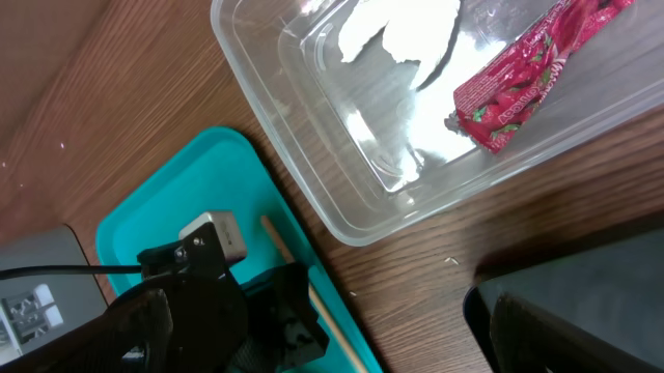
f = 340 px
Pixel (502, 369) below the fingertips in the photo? Yes.
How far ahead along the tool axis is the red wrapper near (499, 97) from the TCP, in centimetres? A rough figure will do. Roughly 15 cm ahead of the tips.
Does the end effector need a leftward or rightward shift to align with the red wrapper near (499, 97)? Right, as far as I can tell.
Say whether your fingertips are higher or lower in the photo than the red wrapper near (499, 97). The fingertips are lower in the photo.
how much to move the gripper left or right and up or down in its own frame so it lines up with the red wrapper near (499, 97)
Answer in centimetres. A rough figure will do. The in-plane displacement from the gripper axis to the red wrapper near (499, 97) amounts to 11 cm to the right and 3 cm up.
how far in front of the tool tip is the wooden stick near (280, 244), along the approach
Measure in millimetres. Roughly 217 mm ahead of the tips.
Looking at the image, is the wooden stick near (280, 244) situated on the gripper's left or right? From what I can see, left.
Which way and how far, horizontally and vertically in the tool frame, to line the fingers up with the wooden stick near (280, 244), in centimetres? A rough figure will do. Move the gripper 5 cm to the left and 13 cm down.
